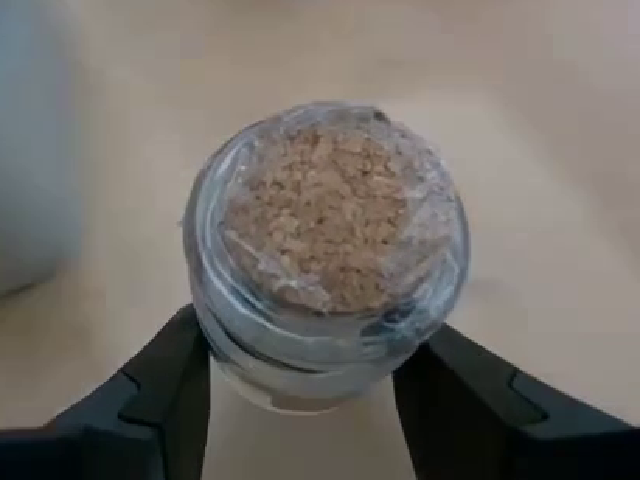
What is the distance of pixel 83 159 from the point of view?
0.527 feet

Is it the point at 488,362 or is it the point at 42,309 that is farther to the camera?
the point at 42,309

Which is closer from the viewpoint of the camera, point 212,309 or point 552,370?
point 212,309

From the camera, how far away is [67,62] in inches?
6.83

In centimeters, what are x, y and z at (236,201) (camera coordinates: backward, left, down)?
(-6.9, 1.2, -0.5)

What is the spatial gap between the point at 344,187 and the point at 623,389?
11.3 centimetres

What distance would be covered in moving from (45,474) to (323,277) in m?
0.039

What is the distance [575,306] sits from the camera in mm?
147

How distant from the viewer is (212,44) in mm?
176

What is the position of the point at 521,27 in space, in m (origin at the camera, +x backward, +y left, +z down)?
(-0.177, -0.067, -0.071)

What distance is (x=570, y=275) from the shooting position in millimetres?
150

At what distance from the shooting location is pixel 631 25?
177 millimetres

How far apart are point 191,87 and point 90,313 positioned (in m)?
0.083

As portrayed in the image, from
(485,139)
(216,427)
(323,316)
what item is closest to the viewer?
(323,316)

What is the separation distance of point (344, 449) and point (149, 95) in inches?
5.08

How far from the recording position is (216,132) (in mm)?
164

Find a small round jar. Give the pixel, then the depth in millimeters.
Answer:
(325, 255), 66 millimeters

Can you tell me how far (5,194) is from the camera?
0.117 meters
